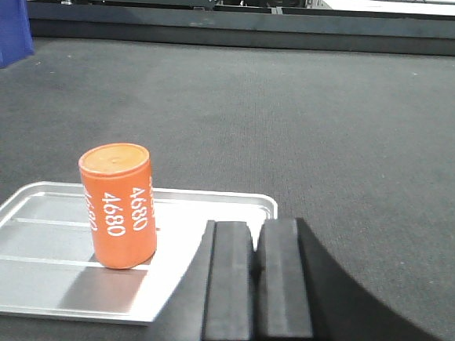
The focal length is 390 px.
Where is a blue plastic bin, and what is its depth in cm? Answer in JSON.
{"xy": [16, 42], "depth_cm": 74.0}
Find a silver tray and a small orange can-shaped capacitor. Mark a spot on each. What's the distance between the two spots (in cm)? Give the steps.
Silver tray: pixel (52, 277), depth ≈ 27.8 cm
Small orange can-shaped capacitor: pixel (115, 170), depth ≈ 26.1 cm
Offset in the image plane ≈ 9.2 cm
Depth offset = 27.8 - 26.1 = 1.7 cm
Straight-line distance = √(offset in the image plane² + depth offset²) = √(9.2² + 1.7²) = 9.4 cm
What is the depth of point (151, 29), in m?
0.928
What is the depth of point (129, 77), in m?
0.693
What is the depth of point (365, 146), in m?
0.488
